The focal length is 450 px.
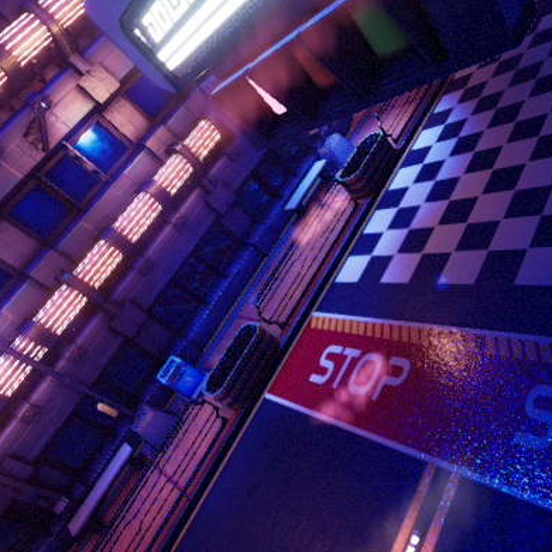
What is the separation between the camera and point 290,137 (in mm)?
3751

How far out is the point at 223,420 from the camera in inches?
469

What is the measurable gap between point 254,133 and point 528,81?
12.1 meters

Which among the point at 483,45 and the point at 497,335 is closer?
the point at 483,45

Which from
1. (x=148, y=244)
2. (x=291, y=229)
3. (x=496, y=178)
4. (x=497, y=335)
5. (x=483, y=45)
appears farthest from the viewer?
(x=291, y=229)

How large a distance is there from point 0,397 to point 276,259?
28.7ft

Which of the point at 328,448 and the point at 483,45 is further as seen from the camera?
the point at 328,448

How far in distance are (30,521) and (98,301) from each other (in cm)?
647

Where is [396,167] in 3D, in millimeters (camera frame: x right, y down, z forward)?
(4055, -3597, 14757)

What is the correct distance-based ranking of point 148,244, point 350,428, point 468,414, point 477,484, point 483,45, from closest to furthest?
1. point 483,45
2. point 477,484
3. point 468,414
4. point 350,428
5. point 148,244

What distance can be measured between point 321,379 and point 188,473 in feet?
14.2

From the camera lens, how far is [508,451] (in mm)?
6465

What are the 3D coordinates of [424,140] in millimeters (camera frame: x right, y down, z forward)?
(4954, -4460, 14564)

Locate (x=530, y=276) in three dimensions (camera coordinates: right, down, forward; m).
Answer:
(4.95, 0.00, 8.20)

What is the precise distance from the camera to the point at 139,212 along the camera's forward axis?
13.8 meters

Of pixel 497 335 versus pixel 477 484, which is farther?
pixel 497 335

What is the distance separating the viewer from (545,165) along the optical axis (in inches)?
385

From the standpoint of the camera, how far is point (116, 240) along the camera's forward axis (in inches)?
526

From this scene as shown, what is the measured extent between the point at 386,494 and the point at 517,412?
265cm

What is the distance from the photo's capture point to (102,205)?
1408 centimetres

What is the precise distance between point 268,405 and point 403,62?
394 inches

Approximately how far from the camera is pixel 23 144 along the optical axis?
13081mm

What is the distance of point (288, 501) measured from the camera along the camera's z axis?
9033 mm
